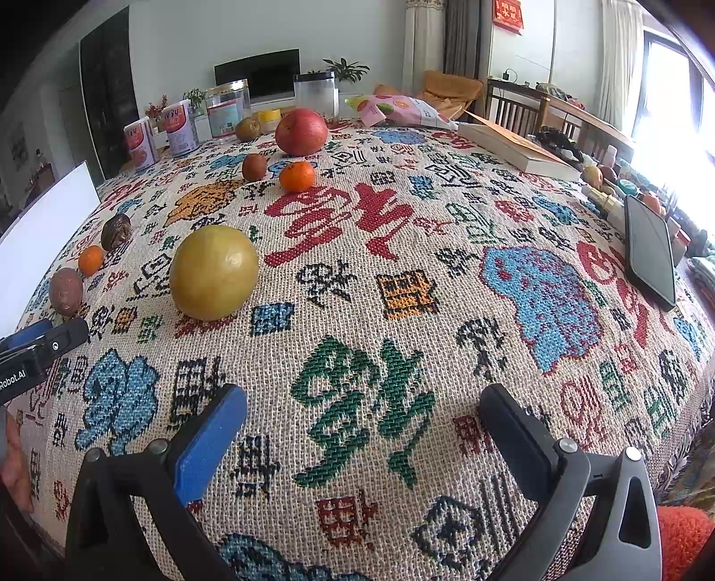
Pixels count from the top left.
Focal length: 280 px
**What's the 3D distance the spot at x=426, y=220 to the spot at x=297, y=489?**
19.8 cm

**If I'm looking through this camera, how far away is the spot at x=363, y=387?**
11.5 cm

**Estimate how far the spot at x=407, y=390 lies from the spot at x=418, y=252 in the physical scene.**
9.7 cm

